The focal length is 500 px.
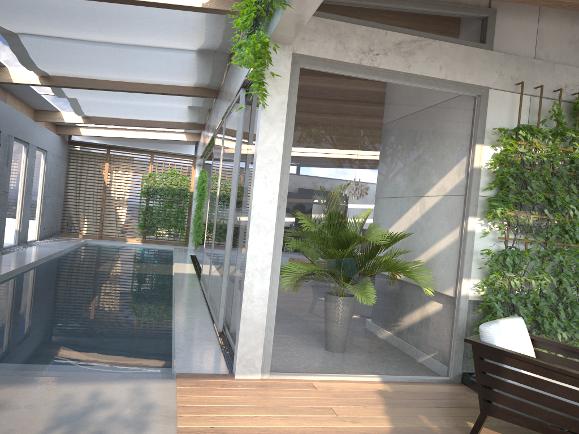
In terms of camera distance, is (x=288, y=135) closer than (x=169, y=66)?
Yes

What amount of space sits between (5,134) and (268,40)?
347 inches

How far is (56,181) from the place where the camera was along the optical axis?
15.1 meters

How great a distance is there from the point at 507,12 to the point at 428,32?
0.80 metres

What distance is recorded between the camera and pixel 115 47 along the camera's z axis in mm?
7259

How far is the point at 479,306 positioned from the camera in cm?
441

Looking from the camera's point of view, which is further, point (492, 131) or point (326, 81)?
point (492, 131)

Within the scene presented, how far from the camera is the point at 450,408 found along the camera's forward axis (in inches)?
149

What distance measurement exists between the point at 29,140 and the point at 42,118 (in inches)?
34.7

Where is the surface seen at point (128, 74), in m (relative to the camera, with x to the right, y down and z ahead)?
(-2.64, -2.34, 8.22)

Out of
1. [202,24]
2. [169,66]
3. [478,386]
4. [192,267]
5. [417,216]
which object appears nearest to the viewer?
[478,386]

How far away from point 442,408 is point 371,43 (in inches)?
117

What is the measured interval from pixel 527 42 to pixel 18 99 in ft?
34.8

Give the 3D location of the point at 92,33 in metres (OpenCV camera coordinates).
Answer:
(-2.43, -2.27, 6.20)

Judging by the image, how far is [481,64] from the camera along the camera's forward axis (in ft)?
14.5

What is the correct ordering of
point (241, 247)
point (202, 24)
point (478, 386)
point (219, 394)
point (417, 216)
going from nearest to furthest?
point (478, 386)
point (219, 394)
point (417, 216)
point (241, 247)
point (202, 24)

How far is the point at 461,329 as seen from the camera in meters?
4.47

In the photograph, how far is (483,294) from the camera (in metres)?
4.42

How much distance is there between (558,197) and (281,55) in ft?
8.91

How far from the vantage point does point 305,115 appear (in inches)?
163

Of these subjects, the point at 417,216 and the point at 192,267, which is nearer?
the point at 417,216

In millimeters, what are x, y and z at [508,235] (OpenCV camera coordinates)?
(1934, 162, 4425)

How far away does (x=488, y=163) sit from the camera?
178 inches
